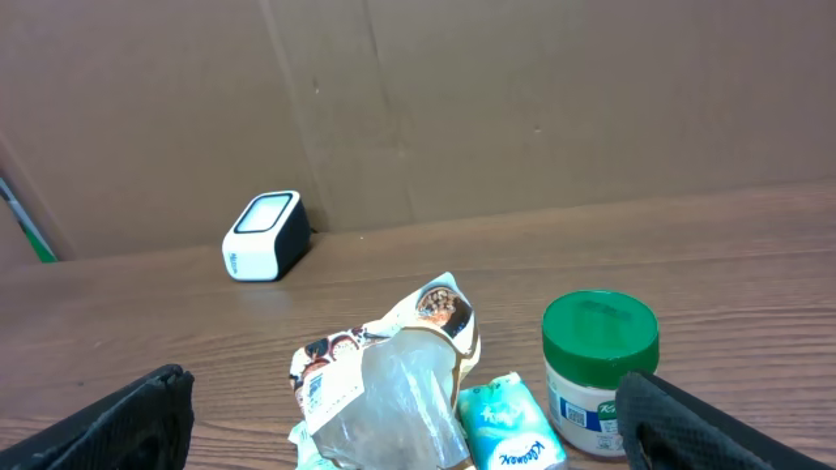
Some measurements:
Operator: Trimming the image upward from its lower edge, which of the green cap at (x=598, y=324) or the teal packet at (x=512, y=439) is the last to be trimmed off?
Robot: the green cap
Operator: Scanning sideways across the image, starting from which edge, right or left, would the green cap at (x=598, y=324) turn up later?
Robot: left
